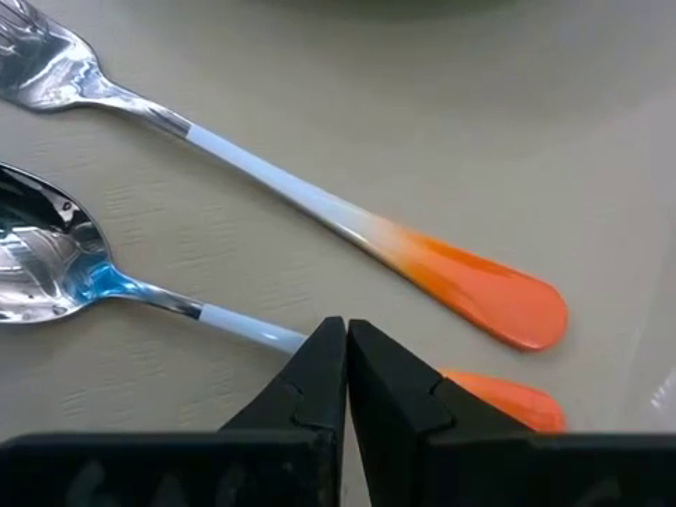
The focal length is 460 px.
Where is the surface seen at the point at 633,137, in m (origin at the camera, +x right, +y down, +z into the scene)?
(0.096, -0.038, 0.155)

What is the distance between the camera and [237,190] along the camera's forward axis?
0.115 m

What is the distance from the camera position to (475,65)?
0.480 ft

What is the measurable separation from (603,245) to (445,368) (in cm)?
6.5

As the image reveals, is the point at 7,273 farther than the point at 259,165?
No

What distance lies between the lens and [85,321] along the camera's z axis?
98mm

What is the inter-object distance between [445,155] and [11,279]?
4.53 inches

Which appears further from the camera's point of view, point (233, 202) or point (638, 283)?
point (638, 283)

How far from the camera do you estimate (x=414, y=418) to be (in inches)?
2.46

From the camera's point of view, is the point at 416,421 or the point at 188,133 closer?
the point at 416,421

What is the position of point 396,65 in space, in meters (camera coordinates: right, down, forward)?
(0.017, -0.056, 0.139)

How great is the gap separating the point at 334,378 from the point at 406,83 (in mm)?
98

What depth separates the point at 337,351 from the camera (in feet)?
0.278

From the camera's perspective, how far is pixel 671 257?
14.6 centimetres

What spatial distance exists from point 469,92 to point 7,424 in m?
0.148

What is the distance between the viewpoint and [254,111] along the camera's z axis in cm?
12.3

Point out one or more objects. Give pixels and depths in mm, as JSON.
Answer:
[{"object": "spoon", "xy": [35, 261], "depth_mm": 95}, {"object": "beige tray", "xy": [583, 141], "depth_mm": 150}, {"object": "fork", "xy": [275, 185], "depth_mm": 116}]

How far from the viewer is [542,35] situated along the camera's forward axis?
0.156 meters
